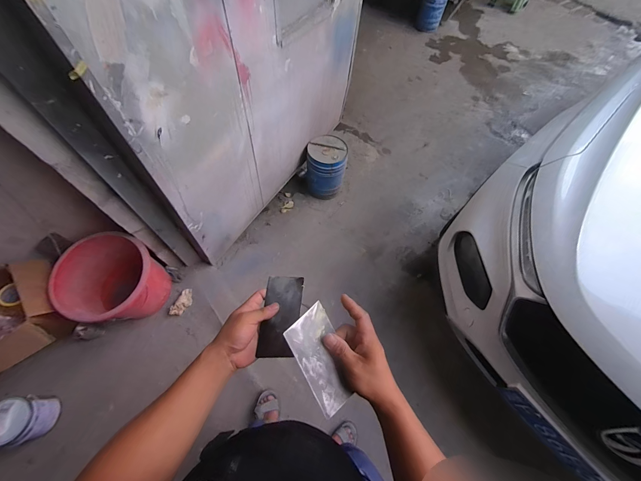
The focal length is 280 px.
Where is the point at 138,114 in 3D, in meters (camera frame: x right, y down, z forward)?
(-0.486, -0.337, 0.735)

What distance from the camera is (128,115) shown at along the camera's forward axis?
0.714m

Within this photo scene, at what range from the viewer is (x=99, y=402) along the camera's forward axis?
1231mm

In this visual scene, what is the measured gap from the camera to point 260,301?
1.572 ft

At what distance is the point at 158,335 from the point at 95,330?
26.4 centimetres

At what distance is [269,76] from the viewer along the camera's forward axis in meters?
1.157

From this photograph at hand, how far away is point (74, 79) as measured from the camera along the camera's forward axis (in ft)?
1.920

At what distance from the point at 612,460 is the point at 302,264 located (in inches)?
57.05

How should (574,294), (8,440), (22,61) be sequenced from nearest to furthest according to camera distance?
(22,61) < (574,294) < (8,440)

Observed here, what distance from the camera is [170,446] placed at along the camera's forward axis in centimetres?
36.3

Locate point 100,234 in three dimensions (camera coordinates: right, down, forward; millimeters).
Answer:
(-947, -24, 1183)

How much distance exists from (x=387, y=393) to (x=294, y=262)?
1.286 meters

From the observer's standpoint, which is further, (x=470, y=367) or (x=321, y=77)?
(x=321, y=77)

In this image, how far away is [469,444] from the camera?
1.178 metres

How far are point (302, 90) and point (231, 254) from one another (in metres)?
0.987

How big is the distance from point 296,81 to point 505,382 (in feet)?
5.231

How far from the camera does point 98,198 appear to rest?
0.944m

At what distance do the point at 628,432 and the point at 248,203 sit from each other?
162.8cm

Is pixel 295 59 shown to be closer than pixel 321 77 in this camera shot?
Yes

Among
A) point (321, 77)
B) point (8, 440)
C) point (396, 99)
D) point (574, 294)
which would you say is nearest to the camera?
point (574, 294)

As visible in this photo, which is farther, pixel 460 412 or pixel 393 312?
pixel 393 312

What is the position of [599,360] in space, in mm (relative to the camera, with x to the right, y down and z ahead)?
(778, 336, 766)

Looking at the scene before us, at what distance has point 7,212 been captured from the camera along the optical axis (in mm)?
966
